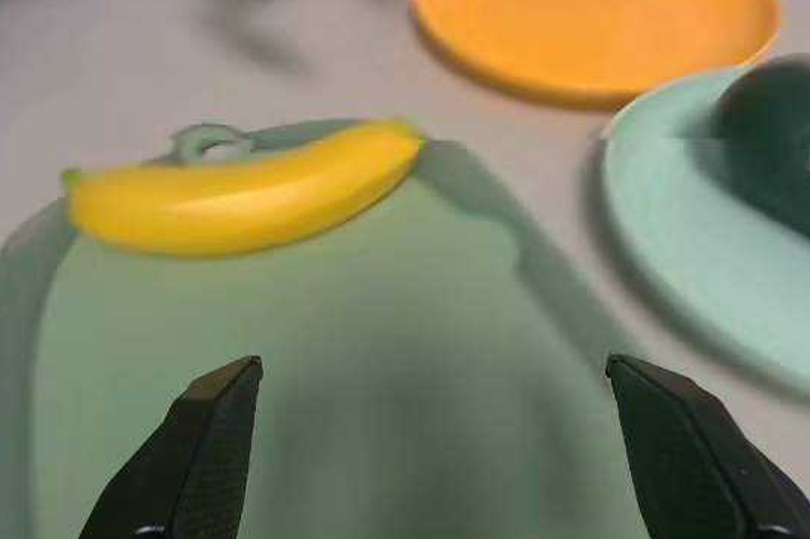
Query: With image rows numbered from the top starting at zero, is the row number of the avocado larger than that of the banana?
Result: No
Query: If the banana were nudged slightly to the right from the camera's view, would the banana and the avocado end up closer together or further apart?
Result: Closer together
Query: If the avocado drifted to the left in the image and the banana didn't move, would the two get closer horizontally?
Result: Yes
